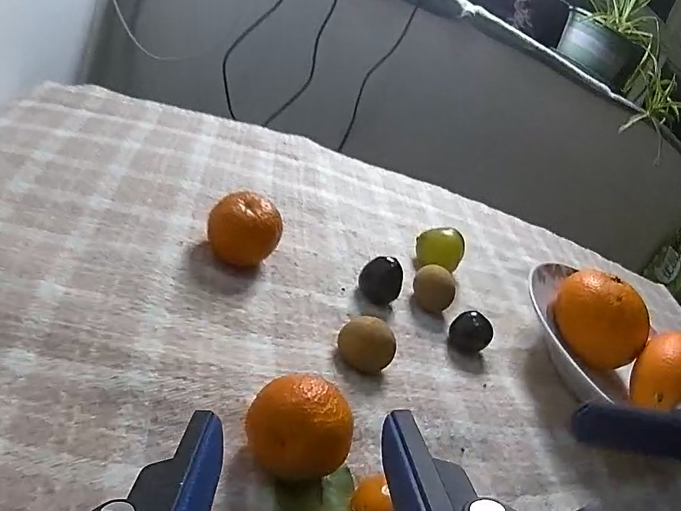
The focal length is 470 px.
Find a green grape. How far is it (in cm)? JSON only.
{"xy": [438, 246], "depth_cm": 30.1}
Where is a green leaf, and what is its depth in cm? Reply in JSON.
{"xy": [315, 502], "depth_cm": 15.3}
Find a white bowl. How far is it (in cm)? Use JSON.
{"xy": [571, 371], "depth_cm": 23.6}
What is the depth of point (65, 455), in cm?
13.6
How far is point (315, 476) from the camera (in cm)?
15.2
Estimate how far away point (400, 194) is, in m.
0.394
